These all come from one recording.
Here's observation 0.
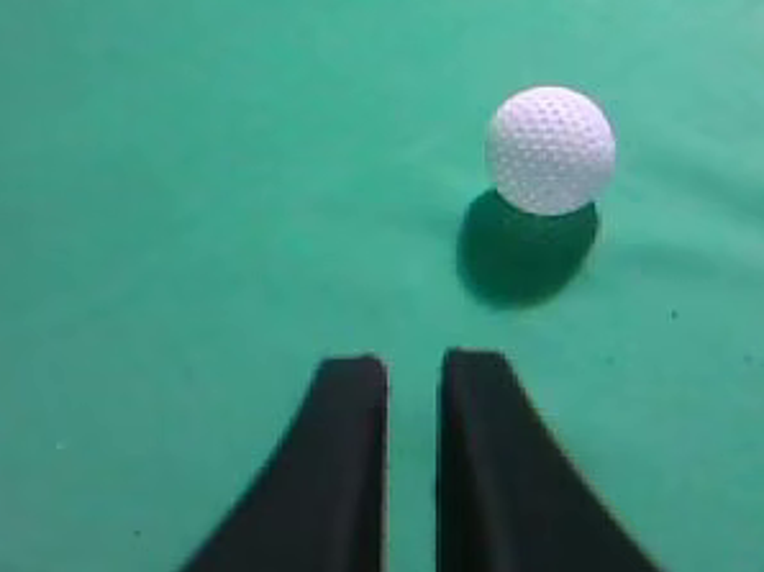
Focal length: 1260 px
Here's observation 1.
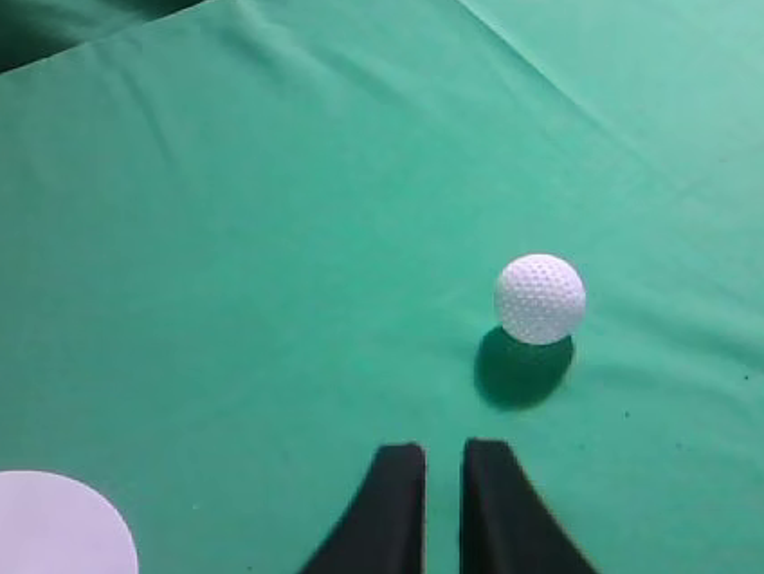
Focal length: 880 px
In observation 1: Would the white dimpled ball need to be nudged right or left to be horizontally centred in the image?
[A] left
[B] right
A

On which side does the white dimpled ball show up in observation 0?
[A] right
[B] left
A

